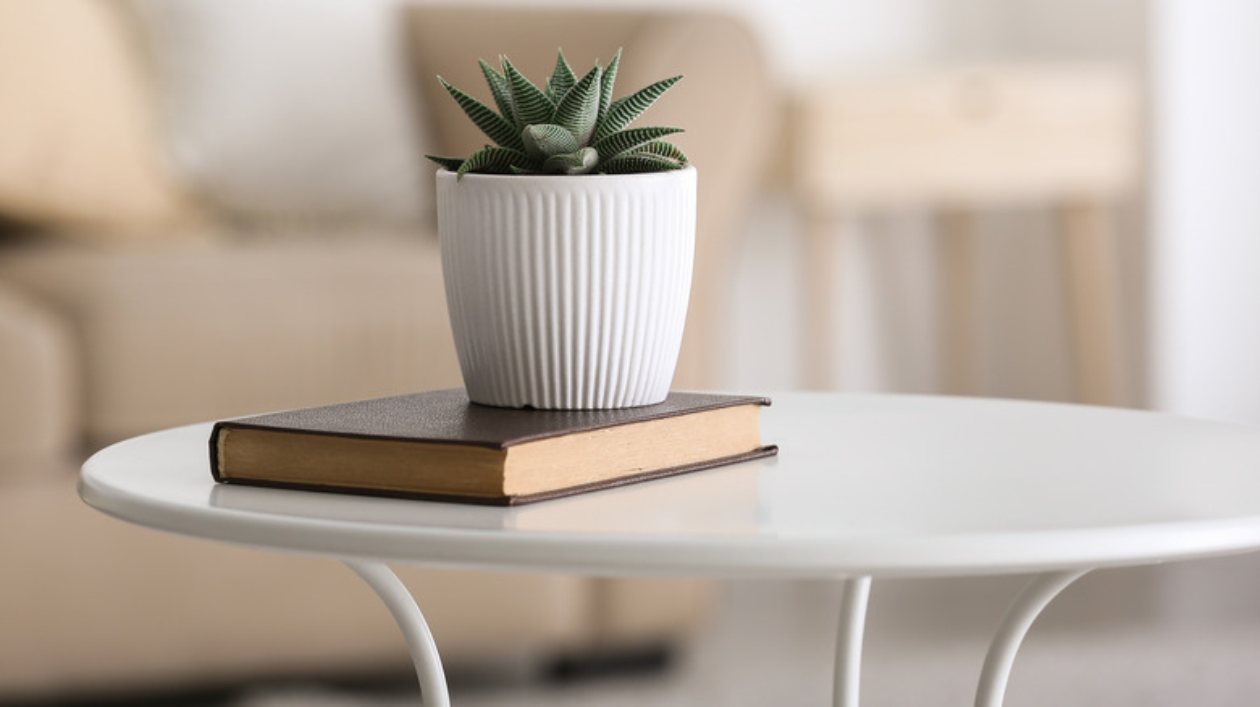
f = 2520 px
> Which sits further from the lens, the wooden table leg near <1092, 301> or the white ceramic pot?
The wooden table leg is the more distant one.
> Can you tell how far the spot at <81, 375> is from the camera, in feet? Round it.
Around 6 feet.
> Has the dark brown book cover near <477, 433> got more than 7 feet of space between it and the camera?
nope
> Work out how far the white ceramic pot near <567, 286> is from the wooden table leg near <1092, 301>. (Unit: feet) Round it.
Roughly 7 feet.
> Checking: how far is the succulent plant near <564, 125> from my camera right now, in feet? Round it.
It's 4 feet away.
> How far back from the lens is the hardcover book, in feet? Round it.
3 feet, roughly.
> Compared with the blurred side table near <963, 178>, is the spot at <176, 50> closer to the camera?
yep
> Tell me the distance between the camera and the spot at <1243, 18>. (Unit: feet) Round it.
Around 10 feet.
